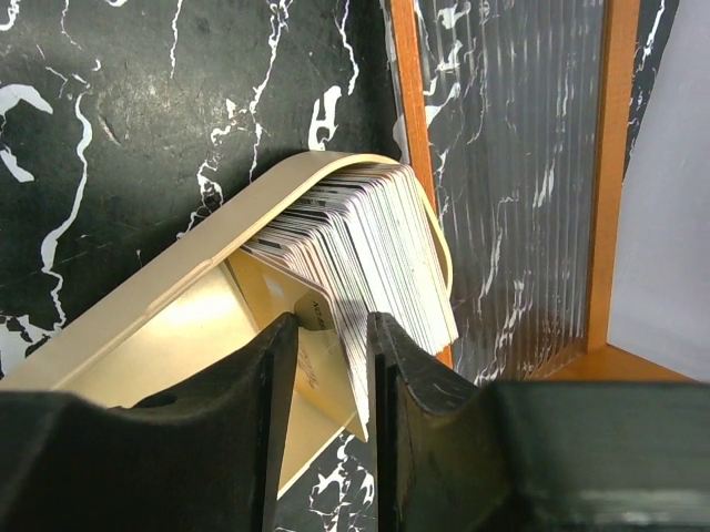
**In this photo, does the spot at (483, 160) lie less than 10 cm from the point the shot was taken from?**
no

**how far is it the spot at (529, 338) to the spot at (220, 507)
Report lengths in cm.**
32.0 cm or so.

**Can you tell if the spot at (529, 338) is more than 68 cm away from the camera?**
no

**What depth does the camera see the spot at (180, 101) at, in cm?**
15.6 cm, roughly.

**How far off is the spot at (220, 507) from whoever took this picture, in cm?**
I'd estimate 6.2 cm.

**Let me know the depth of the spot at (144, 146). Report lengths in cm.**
Depth: 15.4 cm.

